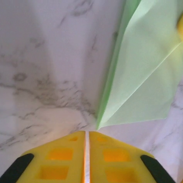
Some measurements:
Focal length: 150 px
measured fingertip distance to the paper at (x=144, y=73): 64mm.
